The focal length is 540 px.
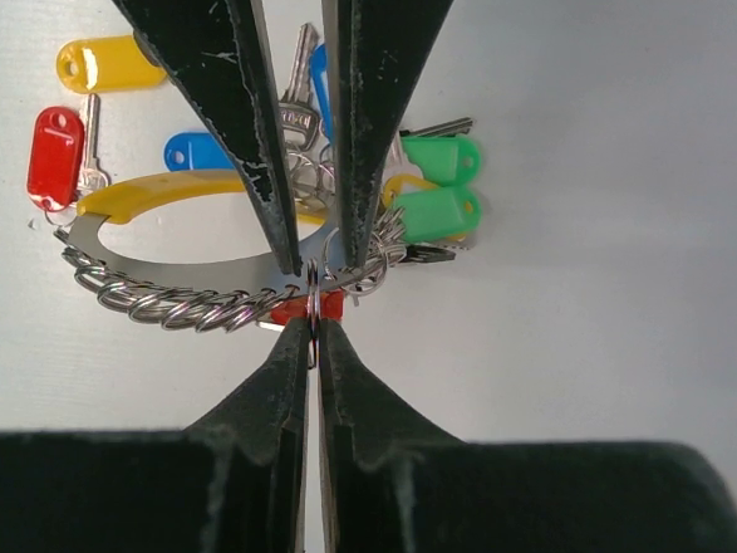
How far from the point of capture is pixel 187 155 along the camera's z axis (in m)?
0.240

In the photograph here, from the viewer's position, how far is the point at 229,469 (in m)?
0.032

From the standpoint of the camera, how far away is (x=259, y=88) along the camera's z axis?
90 millimetres

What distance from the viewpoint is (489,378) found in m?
0.292

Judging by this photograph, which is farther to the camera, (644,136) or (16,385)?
(16,385)

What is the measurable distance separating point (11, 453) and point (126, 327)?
0.259m

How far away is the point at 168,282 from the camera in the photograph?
0.462ft

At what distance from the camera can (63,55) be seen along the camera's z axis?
22.0cm

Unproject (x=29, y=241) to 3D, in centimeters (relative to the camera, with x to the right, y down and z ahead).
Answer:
(-16.6, -1.7, 24.9)

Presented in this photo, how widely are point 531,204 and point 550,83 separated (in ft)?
0.178

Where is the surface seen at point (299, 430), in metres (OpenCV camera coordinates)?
(-0.010, 0.022, 0.078)

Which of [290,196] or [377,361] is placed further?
[377,361]

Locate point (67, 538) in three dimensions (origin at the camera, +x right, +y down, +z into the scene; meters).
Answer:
(-0.017, 0.014, 0.028)

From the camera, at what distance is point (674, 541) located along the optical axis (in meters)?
0.032

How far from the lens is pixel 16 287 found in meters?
0.257

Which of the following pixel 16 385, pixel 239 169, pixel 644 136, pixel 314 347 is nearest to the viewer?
pixel 239 169

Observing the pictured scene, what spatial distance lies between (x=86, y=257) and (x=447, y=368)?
0.195 m

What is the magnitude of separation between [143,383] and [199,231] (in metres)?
0.092

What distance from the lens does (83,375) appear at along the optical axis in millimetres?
276

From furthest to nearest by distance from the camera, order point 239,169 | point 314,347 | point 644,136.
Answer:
point 644,136
point 314,347
point 239,169

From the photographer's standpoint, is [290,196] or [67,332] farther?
[67,332]

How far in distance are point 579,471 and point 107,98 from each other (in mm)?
253

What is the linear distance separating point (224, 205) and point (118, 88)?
68 mm
